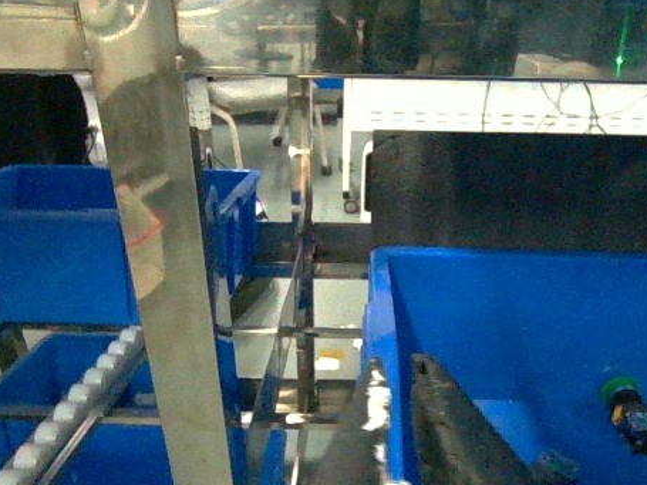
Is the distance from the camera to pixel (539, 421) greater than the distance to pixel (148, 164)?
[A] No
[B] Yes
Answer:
[B] Yes
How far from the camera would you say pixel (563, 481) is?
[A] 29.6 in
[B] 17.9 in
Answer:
[B] 17.9 in
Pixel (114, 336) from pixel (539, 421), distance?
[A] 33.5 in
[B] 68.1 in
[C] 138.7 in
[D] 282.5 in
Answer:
[A] 33.5 in
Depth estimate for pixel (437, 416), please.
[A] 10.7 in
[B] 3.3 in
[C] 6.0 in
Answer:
[B] 3.3 in
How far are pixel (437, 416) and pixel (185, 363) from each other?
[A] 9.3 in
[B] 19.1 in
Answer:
[A] 9.3 in
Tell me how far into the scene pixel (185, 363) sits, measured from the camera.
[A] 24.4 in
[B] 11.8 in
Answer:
[B] 11.8 in
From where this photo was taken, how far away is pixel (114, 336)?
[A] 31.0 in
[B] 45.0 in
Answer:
[B] 45.0 in
